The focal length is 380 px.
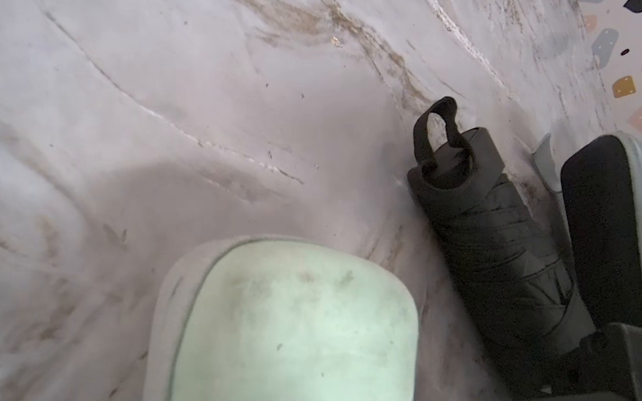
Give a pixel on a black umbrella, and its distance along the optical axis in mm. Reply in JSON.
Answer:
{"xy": [489, 243], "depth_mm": 202}

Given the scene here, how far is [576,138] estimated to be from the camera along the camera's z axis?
1.418ft

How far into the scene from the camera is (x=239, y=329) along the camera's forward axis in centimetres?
7.6

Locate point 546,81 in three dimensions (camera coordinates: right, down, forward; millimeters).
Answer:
(193, -94, 412)

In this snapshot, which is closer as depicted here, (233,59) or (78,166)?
(78,166)

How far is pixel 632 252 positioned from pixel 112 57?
0.301 meters

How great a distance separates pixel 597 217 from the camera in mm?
289

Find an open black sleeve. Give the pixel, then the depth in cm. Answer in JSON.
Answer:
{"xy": [626, 236], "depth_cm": 27.4}

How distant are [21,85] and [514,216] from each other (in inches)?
8.37

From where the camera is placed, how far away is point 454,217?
203 mm

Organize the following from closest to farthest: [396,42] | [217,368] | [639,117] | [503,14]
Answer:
[217,368], [396,42], [503,14], [639,117]

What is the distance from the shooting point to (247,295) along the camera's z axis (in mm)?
79

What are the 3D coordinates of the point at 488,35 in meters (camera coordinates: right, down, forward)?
(0.119, -0.112, 0.342)

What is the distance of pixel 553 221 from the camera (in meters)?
0.342

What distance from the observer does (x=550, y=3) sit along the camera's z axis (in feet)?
1.558

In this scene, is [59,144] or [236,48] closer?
[59,144]

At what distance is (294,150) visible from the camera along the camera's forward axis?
0.534ft

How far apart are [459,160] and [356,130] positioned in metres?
0.050

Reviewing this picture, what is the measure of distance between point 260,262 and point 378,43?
0.176m
